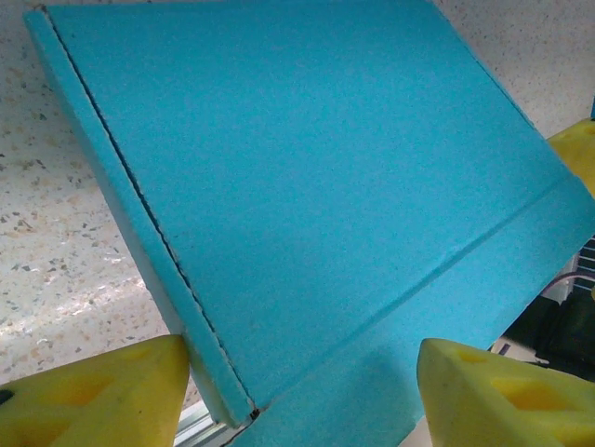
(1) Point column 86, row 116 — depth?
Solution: approximately 9.5 centimeters
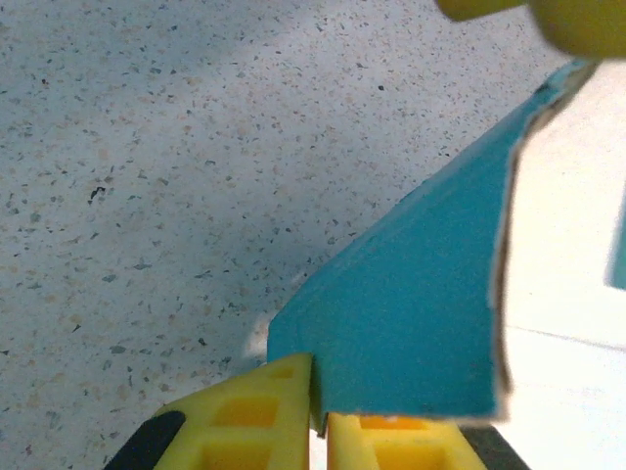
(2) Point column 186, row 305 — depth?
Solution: approximately 14.9 centimeters
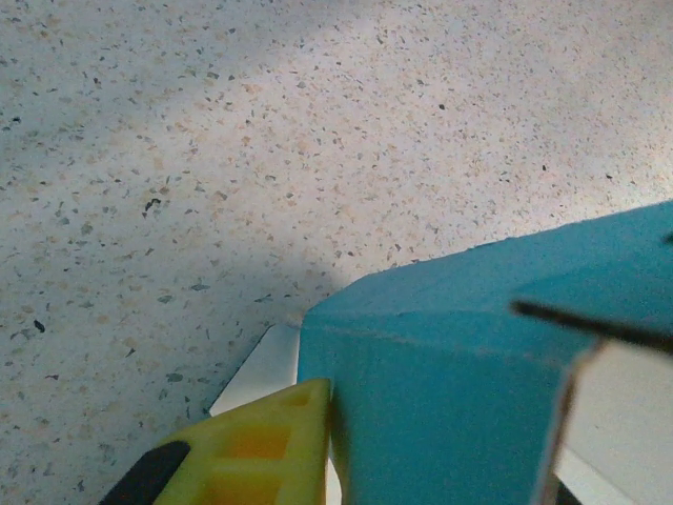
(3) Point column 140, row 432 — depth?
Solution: approximately 12.6 centimeters
